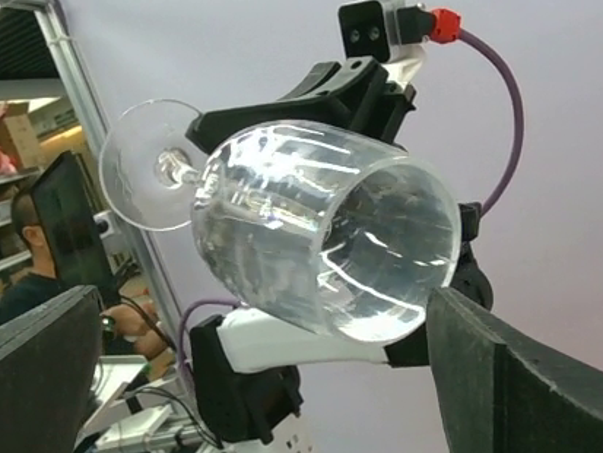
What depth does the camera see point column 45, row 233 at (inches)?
38.4 inches.

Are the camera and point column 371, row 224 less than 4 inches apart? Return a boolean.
False

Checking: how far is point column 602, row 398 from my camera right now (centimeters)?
Maybe 8.2 centimeters.

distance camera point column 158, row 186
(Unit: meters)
0.326 meters or so.

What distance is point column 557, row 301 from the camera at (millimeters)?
The depth is 833 millimeters.

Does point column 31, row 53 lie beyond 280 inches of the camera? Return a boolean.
False

